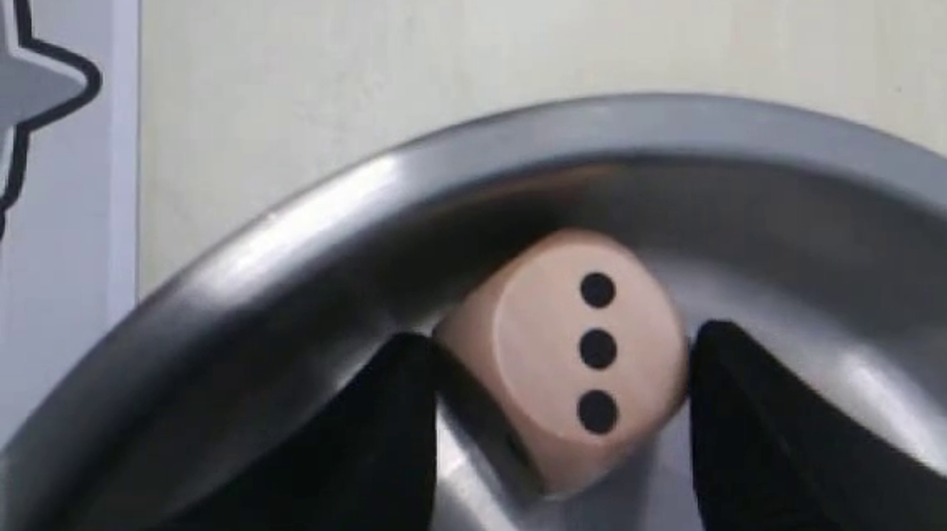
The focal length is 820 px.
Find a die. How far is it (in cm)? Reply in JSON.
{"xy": [570, 337], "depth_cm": 11.1}
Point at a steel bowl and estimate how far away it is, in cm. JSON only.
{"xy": [902, 284], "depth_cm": 12.9}
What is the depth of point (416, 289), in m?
0.119
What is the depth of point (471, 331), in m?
0.110
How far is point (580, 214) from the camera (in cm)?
11.9
